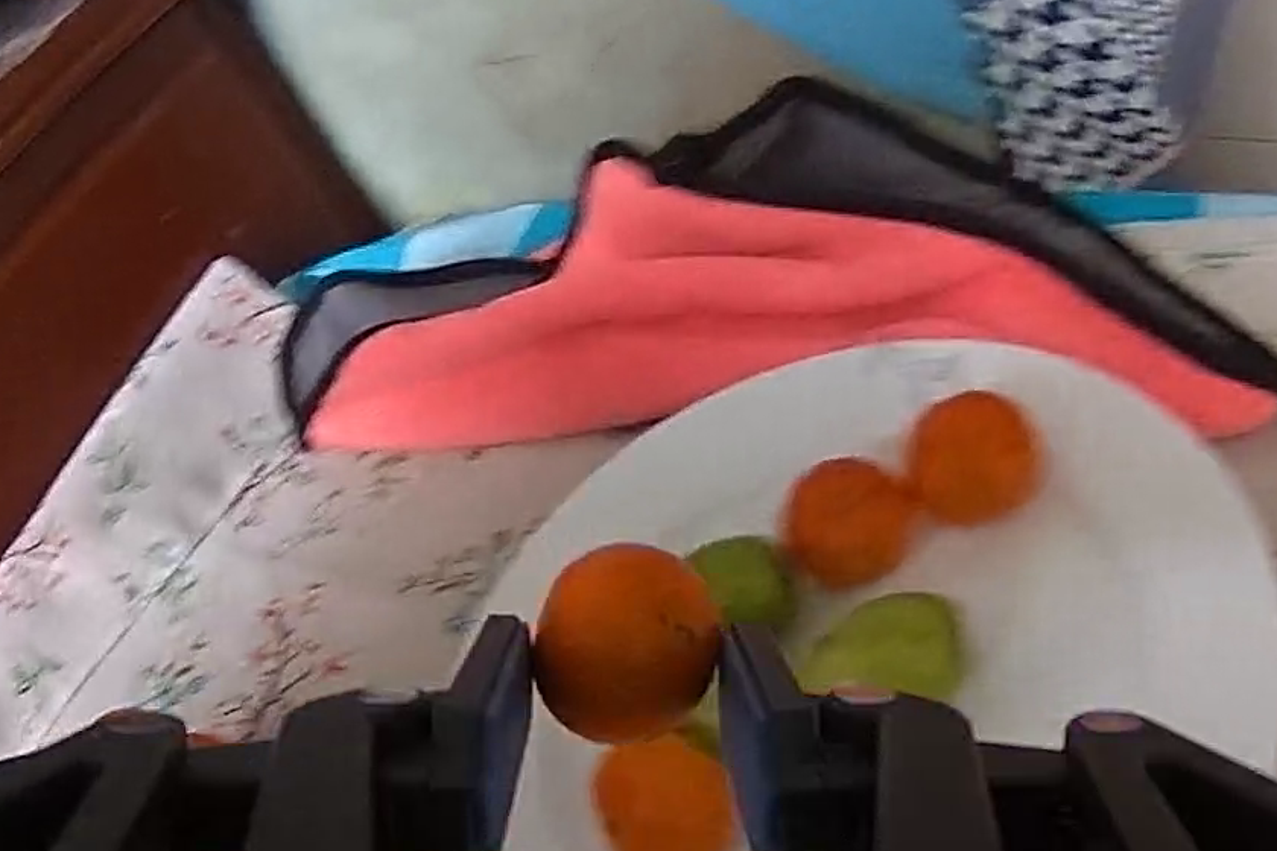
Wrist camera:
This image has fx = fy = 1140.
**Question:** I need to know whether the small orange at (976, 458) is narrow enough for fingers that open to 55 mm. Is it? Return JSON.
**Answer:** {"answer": true}

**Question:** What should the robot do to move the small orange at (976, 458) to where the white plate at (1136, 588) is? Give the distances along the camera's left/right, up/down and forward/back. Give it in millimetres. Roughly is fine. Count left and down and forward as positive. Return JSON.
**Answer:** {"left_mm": -32, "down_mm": 28, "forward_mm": -24}

